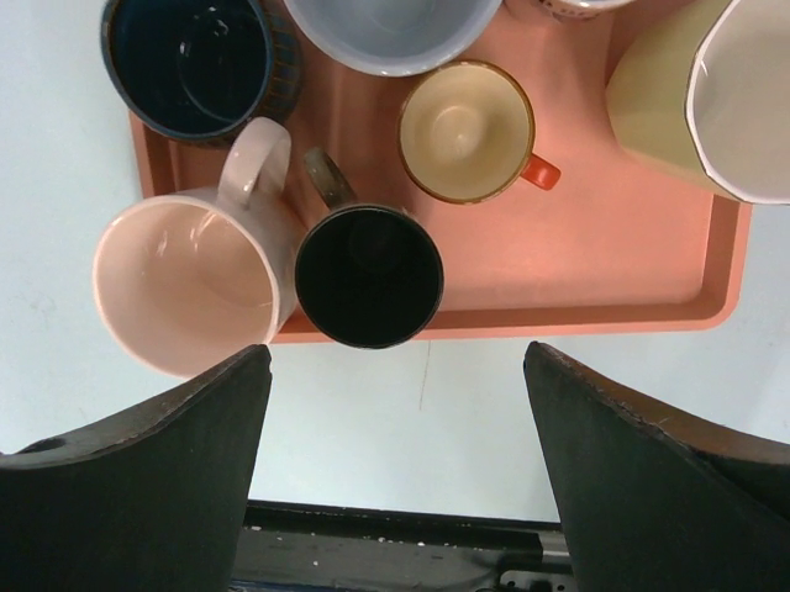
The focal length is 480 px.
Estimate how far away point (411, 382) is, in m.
0.345
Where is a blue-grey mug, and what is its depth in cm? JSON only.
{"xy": [199, 67], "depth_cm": 26.5}
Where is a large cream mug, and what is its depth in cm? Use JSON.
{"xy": [706, 120], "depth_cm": 25.4}
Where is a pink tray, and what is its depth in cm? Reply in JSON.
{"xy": [626, 249], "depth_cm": 29.5}
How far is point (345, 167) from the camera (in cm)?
28.6
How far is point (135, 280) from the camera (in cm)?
23.8
